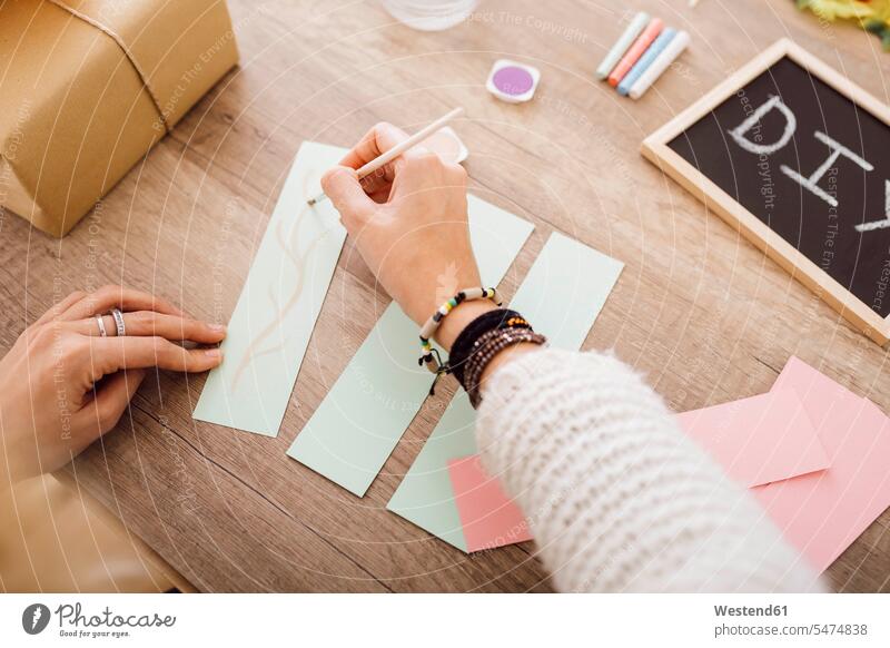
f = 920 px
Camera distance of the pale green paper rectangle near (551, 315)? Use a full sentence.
Along the camera's viewing axis, the pale green paper rectangle near (551, 315) is 67.8 cm out.
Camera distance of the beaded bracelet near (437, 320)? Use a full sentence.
Along the camera's viewing axis, the beaded bracelet near (437, 320) is 62.5 cm out.
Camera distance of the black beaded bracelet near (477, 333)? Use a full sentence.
Along the camera's viewing axis, the black beaded bracelet near (477, 333) is 61.2 cm out.
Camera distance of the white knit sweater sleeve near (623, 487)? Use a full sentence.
Along the camera's viewing axis, the white knit sweater sleeve near (623, 487) is 53.8 cm out.
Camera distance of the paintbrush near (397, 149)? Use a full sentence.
Along the camera's viewing axis, the paintbrush near (397, 149) is 65.5 cm out.
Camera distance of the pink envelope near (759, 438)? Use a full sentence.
Along the camera's viewing axis, the pink envelope near (759, 438) is 64.4 cm out.
